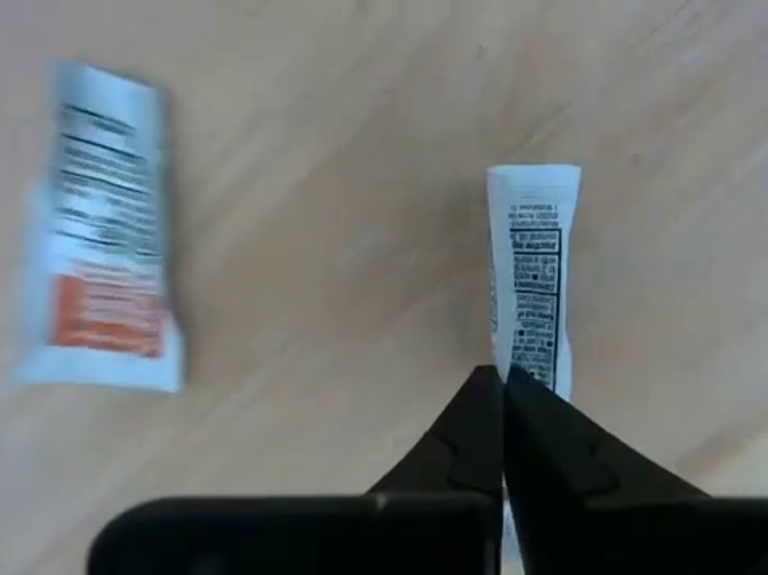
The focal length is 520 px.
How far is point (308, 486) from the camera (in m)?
0.124
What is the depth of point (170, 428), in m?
0.114
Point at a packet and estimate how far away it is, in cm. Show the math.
Position in the image: (100, 333)
Edge pixels: (98, 383), (118, 76)
Size in the image = √((118 - 98)² + (383 - 76)²) = 308 px
Actual size ≈ 6.1 cm
Depth = focal length · actual size / size in the image = 520 · 6.1 / 308 = 10.3 cm
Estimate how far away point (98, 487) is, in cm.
11.7
